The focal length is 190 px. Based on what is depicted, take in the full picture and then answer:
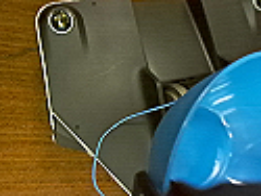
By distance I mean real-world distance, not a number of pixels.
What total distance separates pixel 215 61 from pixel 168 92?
19.2 centimetres

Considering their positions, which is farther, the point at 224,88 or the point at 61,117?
the point at 61,117

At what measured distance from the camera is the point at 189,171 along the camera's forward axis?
18.1cm

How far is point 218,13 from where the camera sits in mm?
521

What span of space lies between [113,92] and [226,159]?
0.880 feet

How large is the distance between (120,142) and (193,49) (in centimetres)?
32.0

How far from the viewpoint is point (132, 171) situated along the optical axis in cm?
39.4

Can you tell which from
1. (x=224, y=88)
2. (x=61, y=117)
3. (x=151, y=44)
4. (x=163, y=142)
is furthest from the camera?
(x=151, y=44)

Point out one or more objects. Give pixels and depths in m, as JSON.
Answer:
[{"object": "blue bowl", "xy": [235, 130], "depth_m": 0.192}]

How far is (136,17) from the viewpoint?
503 mm

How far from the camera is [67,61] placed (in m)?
0.404

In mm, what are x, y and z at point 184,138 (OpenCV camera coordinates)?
(50, 38, 180)

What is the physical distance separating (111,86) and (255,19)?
0.450m

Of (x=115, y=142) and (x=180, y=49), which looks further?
(x=180, y=49)

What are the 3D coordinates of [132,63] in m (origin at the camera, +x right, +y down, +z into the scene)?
(0.004, -0.079, 0.435)

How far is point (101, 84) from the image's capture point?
412mm

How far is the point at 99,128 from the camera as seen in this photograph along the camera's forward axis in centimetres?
39.5

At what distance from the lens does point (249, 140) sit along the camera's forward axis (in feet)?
0.618
